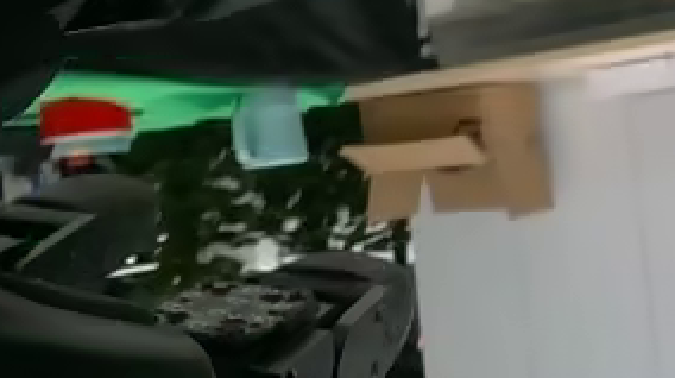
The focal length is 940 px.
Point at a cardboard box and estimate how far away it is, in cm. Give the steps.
Pixel: (464, 143)
Edges: (353, 161), (543, 147)
Span in the image = √((543 − 353)² + (161 − 147)²) = 191 px
Physical span ≈ 45.7 cm
Depth = focal length × physical span / span in the image = 940 × 45.7 / 191 = 224.9 cm
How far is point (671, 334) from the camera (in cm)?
211.1
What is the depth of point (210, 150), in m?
3.595
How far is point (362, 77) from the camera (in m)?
1.095
